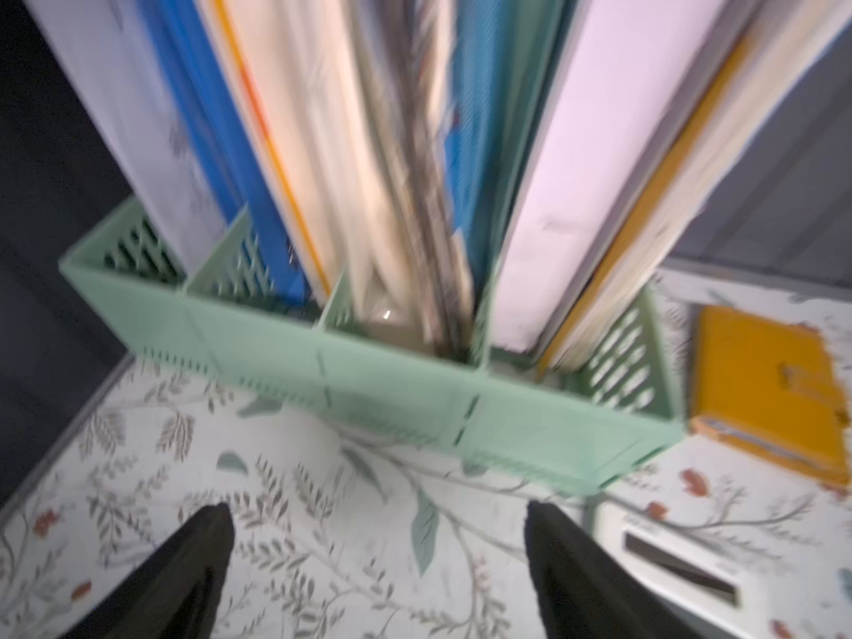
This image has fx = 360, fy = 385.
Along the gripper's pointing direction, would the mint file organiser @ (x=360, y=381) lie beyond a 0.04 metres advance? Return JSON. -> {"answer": true}
